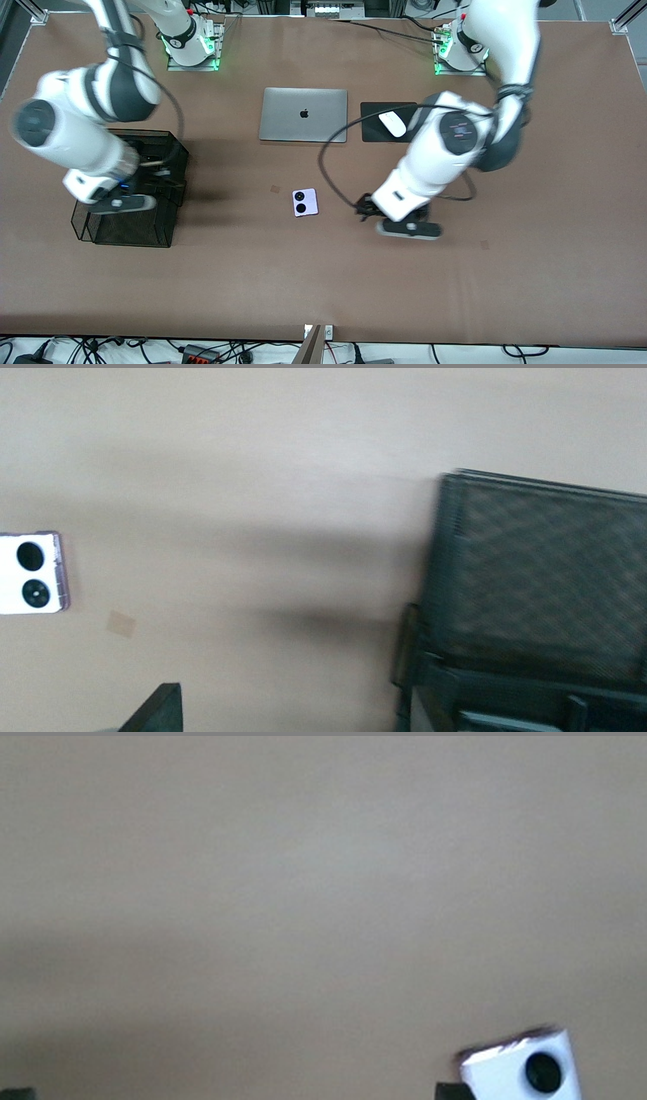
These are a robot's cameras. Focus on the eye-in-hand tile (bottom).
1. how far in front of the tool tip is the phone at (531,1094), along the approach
approximately 27.4 cm
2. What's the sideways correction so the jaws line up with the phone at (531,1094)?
17.8 cm to the right
